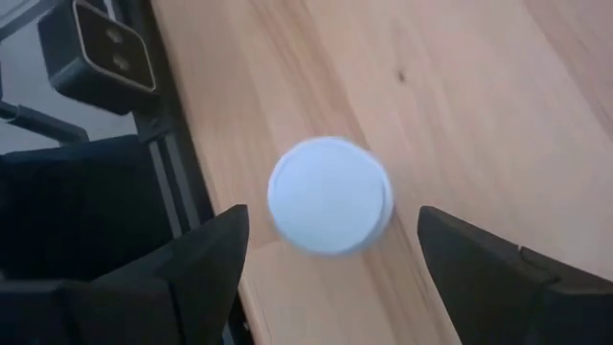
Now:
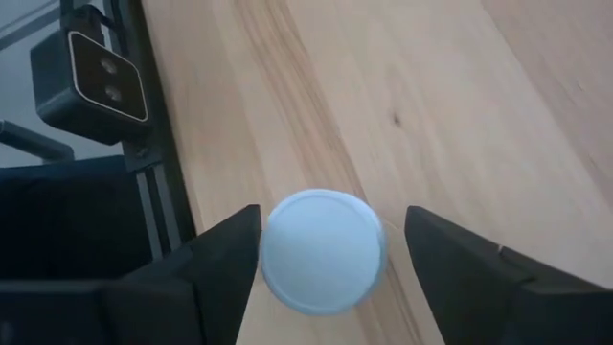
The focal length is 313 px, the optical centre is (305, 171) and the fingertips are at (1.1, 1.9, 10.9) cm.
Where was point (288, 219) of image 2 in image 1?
[294, 170]
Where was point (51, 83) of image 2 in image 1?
[61, 53]
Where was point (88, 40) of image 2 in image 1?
[92, 11]
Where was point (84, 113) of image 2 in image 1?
[95, 82]
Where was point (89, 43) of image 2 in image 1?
[93, 14]
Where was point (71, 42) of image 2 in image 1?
[76, 12]
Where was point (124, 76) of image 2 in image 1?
[130, 44]
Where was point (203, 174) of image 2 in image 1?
[213, 139]
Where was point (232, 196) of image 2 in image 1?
[242, 162]
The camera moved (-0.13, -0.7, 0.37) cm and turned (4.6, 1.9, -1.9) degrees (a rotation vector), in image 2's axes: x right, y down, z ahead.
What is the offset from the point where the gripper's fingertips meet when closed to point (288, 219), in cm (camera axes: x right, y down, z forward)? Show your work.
Same point in image 1: (294, 170)
Lens distortion: small
Without the rotation = (294, 170) rotated by (-4.6, -1.9, 1.9) degrees = (283, 195)
Shift in y = 195 - 219 = -24 px
Pixels from centre = 195 - 171 = 24 px
Depth = (focal length * move down - pixels from centre * move ahead) / shift = (313 * (-0.7) - 24 * 0.37) / (-24) = (-219.1 - 8.88) / (-24) = -227.98 / (-24) = 9.5 cm
Right of the camera = (x - centre x) * depth / focal length = (288 - 305) * 9.5 / 313 = -0.5 cm
Down from the camera = (y - centre y) * depth / focal length = (219 - 171) * 9.5 / 313 = 1.5 cm
Offset = (right, down, depth) - fingertips = (-0.5, 1.5, 9.5) - (1.1, 1.9, 10.9) = (-1.6, -0.4, -1.4) cm
Between the fingers? yes
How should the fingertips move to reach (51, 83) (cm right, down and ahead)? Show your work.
Same point in image 1: (61, 53)
Lens distortion: small
Without the rotation = (61, 53) rotated by (-4.6, -1.9, 1.9) degrees = (55, 70)
Shift in y = 70 - 83 = -13 px
Pixels from centre = 70 - 171 = -101 px
Depth = (focal length * move down - pixels from centre * move ahead) / shift = (313 * (-0.7) - (-101) * 0.37) / (-13) = (-219.1 - (-37.37)) / (-13) = -181.73 / (-13) = 14.0 cm
Right of the camera ~ -11.6 cm
Down from the camera ~ -4.0 cm
Offset = (right, down, depth) - fingertips = (-11.6, -4.0, 14.0) - (1.1, 1.9, 10.9) = (-12.7, -5.9, 3.1) cm
Between the fingers? no
